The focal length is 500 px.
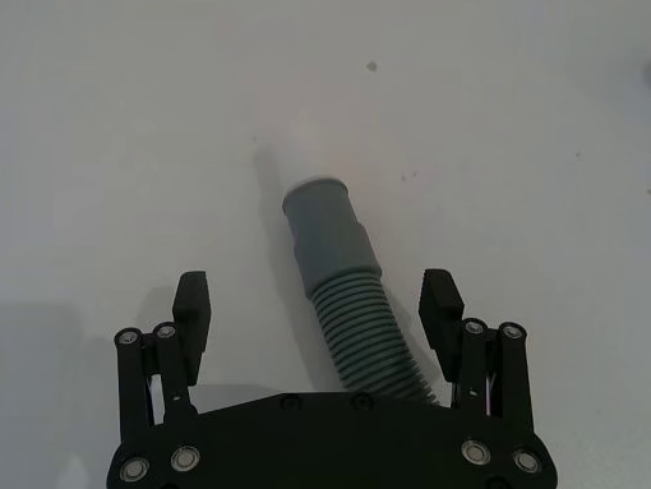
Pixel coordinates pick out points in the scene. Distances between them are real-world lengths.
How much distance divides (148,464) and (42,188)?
178 millimetres

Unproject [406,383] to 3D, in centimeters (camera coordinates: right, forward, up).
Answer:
(2.7, 17.2, -4.6)

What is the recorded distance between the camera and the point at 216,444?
105 millimetres

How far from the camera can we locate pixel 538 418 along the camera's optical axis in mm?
182

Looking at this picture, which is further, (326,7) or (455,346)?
(326,7)

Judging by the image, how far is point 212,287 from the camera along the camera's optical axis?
209 mm

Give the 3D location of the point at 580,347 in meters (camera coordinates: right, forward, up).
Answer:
(0.095, 0.193, -0.038)

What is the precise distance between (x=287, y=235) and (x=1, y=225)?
0.13 metres

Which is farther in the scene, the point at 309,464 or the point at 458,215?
the point at 458,215

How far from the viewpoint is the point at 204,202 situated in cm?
22.8

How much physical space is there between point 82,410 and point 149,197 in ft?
0.31

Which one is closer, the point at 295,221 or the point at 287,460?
the point at 287,460

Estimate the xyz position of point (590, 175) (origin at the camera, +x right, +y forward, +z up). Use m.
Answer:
(0.118, 0.228, 0.031)

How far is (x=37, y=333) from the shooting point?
0.652 ft

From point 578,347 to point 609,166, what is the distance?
3.49 inches

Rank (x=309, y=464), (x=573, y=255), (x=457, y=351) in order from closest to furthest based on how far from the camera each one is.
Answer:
1. (x=309, y=464)
2. (x=457, y=351)
3. (x=573, y=255)

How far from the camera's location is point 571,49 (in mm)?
264

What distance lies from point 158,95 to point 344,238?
14.2 centimetres

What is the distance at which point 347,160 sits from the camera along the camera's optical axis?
0.24 metres

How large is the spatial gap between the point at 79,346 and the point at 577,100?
0.25 meters

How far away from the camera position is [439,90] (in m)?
0.26

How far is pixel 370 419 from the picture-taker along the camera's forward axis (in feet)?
0.36

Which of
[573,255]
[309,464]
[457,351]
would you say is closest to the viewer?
[309,464]
